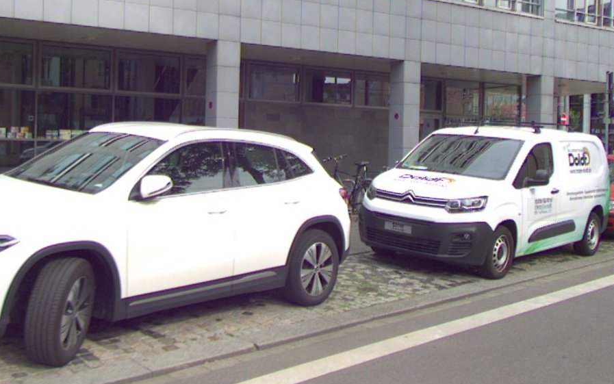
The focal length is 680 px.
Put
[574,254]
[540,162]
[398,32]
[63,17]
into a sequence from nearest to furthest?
1. [540,162]
2. [574,254]
3. [63,17]
4. [398,32]

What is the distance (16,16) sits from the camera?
43.2 feet

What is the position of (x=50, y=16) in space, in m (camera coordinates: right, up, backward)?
(-5.36, 3.54, -13.53)

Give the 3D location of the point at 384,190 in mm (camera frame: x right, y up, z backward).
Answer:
(952, 28, -8780)

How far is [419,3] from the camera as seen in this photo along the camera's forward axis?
19487 mm

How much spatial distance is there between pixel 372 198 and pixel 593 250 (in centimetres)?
393

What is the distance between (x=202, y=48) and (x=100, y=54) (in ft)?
11.8

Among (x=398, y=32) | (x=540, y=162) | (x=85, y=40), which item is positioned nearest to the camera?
(x=540, y=162)

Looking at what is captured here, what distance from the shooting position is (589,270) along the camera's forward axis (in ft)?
30.5

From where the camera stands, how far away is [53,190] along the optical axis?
469 cm

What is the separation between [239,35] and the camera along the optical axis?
53.1ft

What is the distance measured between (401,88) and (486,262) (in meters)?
11.8

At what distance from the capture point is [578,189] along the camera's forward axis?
9961 millimetres

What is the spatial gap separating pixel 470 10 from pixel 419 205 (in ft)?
45.5

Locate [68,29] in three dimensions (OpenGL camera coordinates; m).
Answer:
(-5.43, 3.57, -14.78)

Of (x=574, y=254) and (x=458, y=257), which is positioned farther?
(x=574, y=254)

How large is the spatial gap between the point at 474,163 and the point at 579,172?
1.38m

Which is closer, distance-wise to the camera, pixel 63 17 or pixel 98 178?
pixel 98 178

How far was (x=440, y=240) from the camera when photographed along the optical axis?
8.29 meters

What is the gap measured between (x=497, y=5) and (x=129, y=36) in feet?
38.1

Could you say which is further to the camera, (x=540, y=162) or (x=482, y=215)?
(x=540, y=162)

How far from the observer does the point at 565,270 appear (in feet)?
30.3

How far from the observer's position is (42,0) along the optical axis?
43.9 ft
